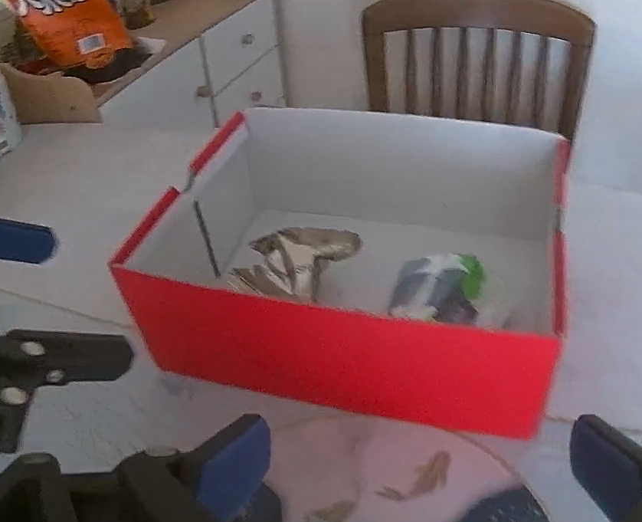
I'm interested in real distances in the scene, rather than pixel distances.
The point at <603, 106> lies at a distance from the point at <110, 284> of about 101.5 centimeters.
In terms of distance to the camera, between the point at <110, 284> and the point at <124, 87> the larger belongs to the point at <124, 87>.
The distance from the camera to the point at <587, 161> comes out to 115.5 centimeters.
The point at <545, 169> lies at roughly 42.0 centimeters from the camera.
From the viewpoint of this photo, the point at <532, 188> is 43.7 centimeters away.
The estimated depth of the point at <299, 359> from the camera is 34.3 centimeters.
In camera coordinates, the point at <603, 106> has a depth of 105.9 centimeters.
